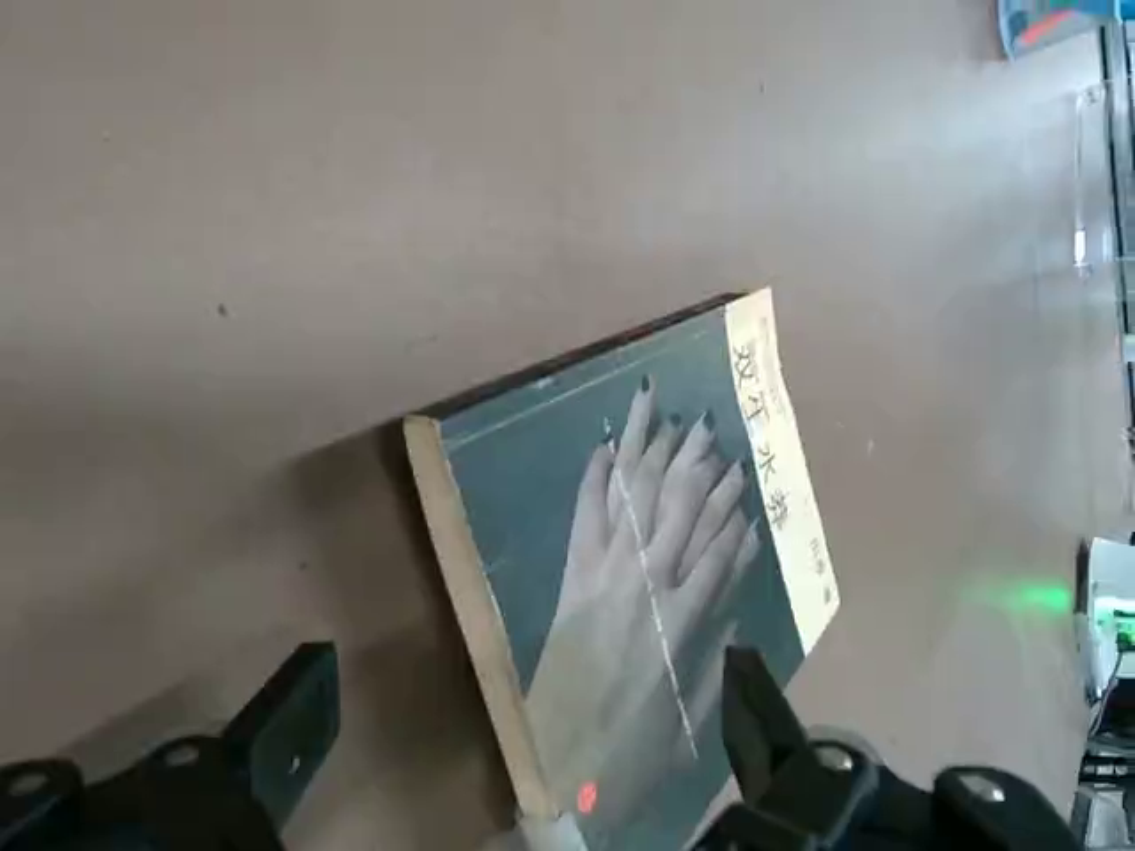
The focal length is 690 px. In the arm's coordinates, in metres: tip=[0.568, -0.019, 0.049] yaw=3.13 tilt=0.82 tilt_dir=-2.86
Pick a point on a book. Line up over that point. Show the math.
Book: pixel (616, 495)
Where the gripper would land: (471, 642)
Offset right in the image ≈ 0.056 m
Offset up in the image ≈ 0.037 m
Image right, in the arm's axes = (cos(yaw), sin(yaw)) = (cos(3.13), sin(3.13)) = (-1.000, 0.012)
Image up, in the arm's axes = (-sin(yaw), cos(yaw)) = (-0.012, -1.000)
Move = offset right · image right + offset up · image up = 0.056 · (-1.000, 0.012) + 0.037 · (-0.012, -1.000) = (-0.056, -0.036) m
New position = tip + move = (0.568, -0.019) + (-0.056, -0.036) = (0.512, -0.055) m
Length of the move = √((-0.056)² + (-0.036)²) = 0.067 m
Lined up before the move (within 0.02 m)? 0.067 ≥ 0.02, so no
